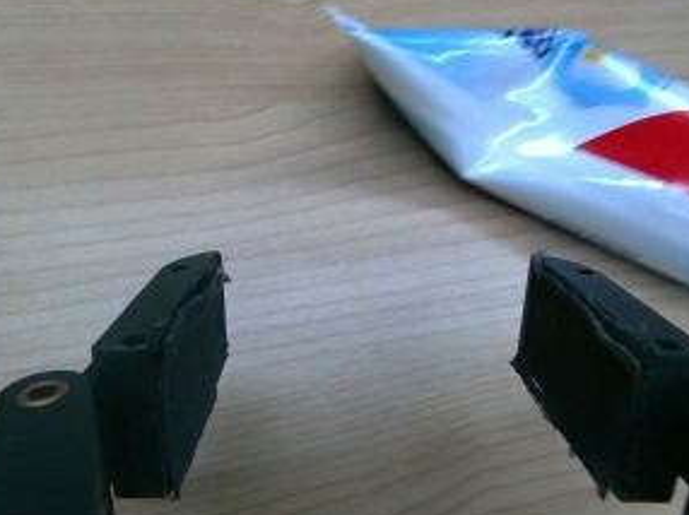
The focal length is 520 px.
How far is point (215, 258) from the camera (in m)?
0.096
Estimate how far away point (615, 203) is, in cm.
13.0
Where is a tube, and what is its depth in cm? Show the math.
Pixel: (658, 176)
Opposite edges: (561, 226), (635, 61)
Apparent size = √((635 − 561)² + (226 − 61)²) = 181 px
Real size ≈ 4.6 cm
Depth = focal length × real size / apparent size = 520 × 4.6 / 181 = 13.2 cm
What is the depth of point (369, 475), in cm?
11.4
